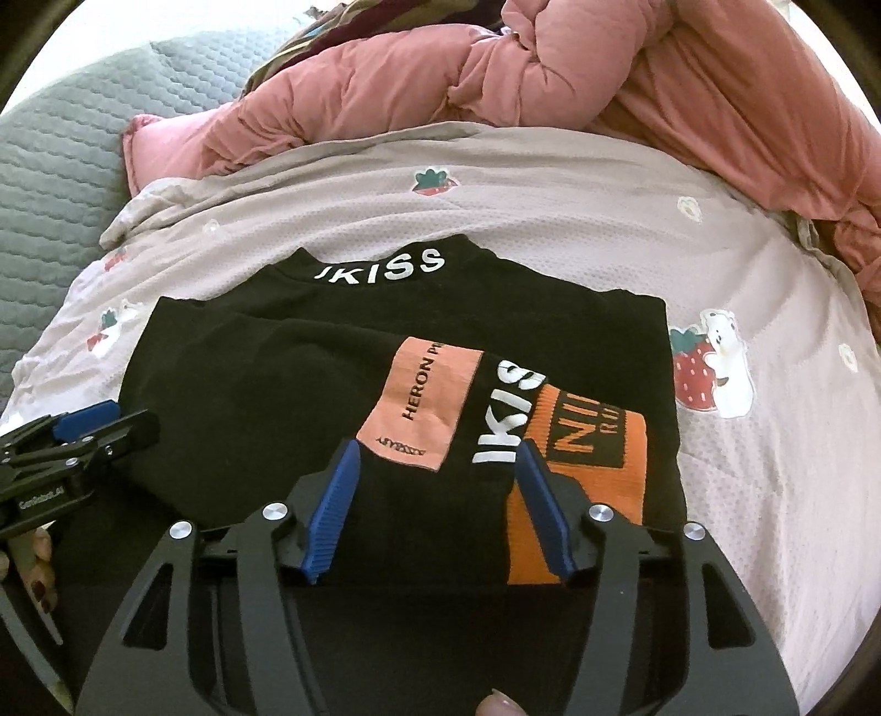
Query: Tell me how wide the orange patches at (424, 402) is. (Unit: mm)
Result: 39 mm
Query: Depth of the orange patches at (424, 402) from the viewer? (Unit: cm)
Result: 15.7 cm
